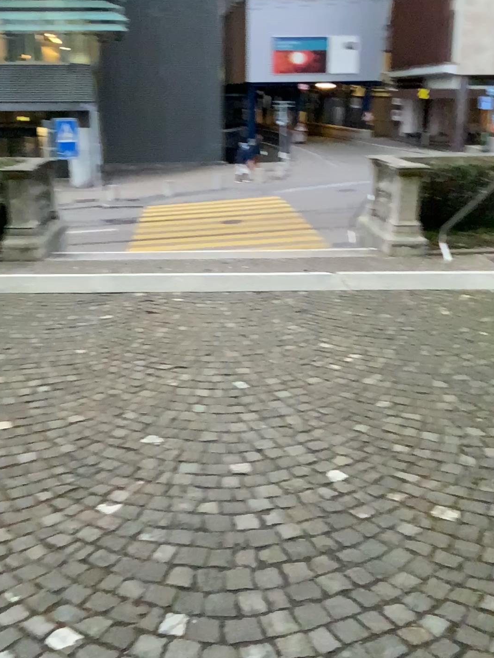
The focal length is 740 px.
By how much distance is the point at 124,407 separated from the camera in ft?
12.5

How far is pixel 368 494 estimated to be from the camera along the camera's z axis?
118 inches

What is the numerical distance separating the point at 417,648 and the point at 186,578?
0.75m

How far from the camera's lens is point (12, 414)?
3713mm

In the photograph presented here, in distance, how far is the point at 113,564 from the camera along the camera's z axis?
250 centimetres

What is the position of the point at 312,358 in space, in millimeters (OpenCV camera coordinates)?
(402, 184, 4578)

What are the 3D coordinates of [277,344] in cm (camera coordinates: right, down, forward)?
(20, 10, 482)

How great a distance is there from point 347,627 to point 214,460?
1.16 metres

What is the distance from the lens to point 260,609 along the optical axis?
2.30 m

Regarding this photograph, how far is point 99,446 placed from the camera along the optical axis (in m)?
3.38

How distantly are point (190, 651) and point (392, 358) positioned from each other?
278 centimetres

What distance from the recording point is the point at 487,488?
3046mm

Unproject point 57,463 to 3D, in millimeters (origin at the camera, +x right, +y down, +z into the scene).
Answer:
(-821, 585, 3207)

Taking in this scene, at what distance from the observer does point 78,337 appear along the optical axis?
490 centimetres

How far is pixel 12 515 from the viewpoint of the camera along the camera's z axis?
280cm
